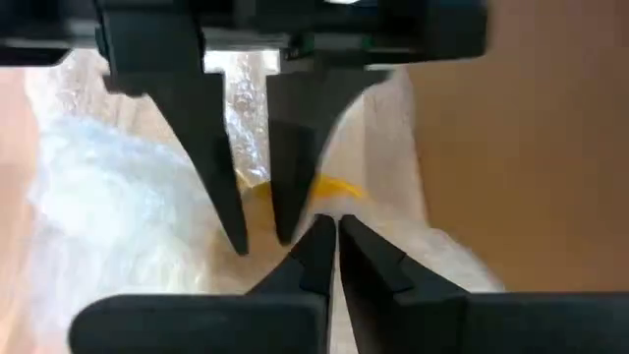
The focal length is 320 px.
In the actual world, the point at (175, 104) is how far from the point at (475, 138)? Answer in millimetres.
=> 201 mm
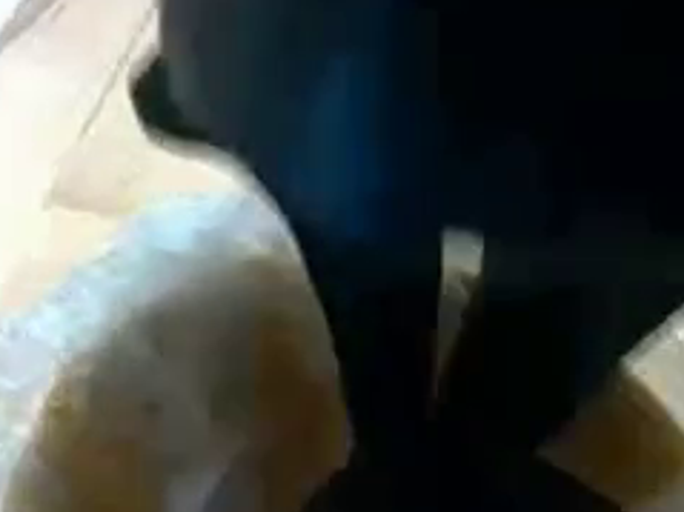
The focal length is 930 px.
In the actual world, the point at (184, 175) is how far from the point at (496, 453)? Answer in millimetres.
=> 193 mm
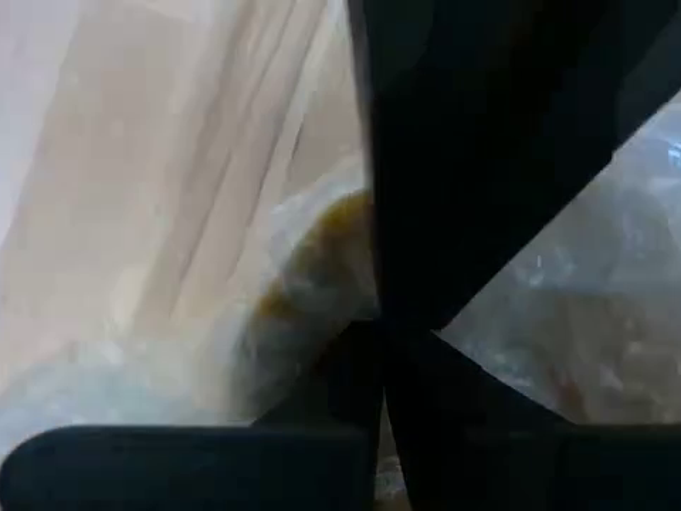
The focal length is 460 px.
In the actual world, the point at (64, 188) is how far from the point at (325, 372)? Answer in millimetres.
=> 111 mm
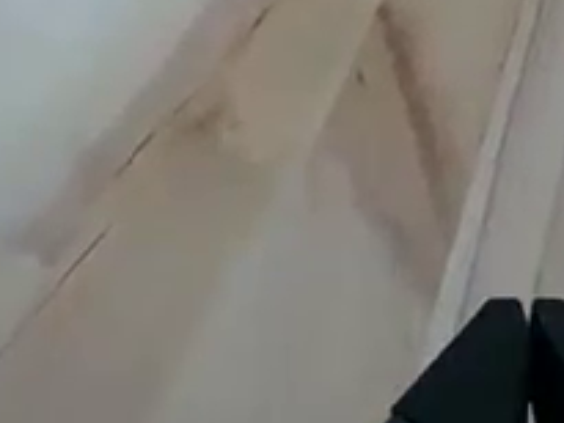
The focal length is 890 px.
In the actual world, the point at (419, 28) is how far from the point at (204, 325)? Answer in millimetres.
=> 127 mm
